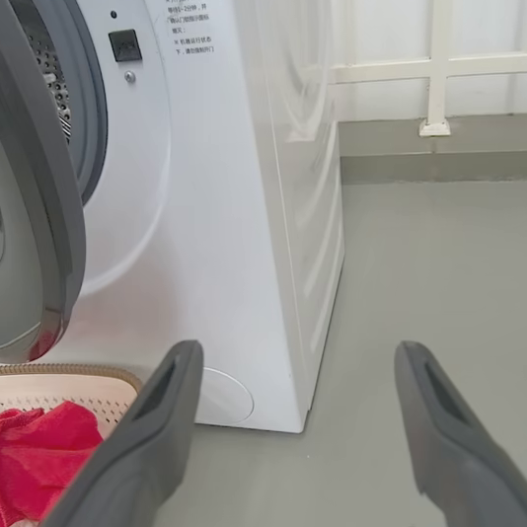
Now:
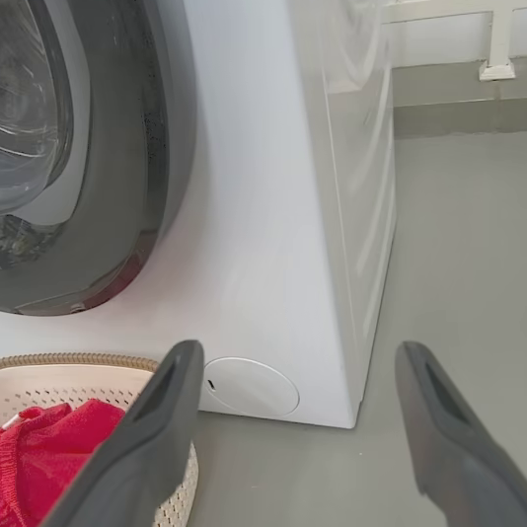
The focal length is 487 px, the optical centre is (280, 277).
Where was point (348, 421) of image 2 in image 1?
[298, 427]
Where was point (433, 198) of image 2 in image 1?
[379, 237]
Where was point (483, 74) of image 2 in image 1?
[422, 130]
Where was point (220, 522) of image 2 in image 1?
[178, 519]
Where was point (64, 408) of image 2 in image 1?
[39, 411]
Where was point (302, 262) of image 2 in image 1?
[255, 279]
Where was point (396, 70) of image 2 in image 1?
[343, 125]
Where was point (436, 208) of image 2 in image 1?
[381, 246]
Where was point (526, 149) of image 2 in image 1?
[461, 196]
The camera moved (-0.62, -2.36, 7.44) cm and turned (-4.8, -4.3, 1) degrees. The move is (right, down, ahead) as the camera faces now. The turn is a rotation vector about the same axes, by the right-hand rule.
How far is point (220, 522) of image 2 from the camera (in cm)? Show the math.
Same point in image 1: (178, 519)
Lens distortion: small
Corrected for the turn = (178, 519) rotated by (4.8, 4.3, -1) degrees = (222, 469)
Shift in y = 469 - 522 = -53 px
Pixels from centre = 469 - 277 = 192 px
Depth = (focal length * move down - pixels from centre * move ahead) / shift = (487 * (-2.36) - 192 * 7.44) / (-53) = (-1149.32 - 1428.48) / (-53) = -2577.8 / (-53) = 48.6 cm
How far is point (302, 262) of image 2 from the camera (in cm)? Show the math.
Same point in image 1: (255, 279)
Lens distortion: small
Corrected for the turn = (255, 279) rotated by (4.8, 4.3, -1) degrees = (291, 238)
Shift in y = 238 - 262 = -24 px
Pixels from centre = 238 - 277 = -39 px
Depth = (focal length * move down - pixels from centre * move ahead) / shift = (487 * (-2.36) - (-39) * 7.44) / (-24) = (-1149.32 - (-290.16)) / (-24) = -859.16 / (-24) = 35.8 cm
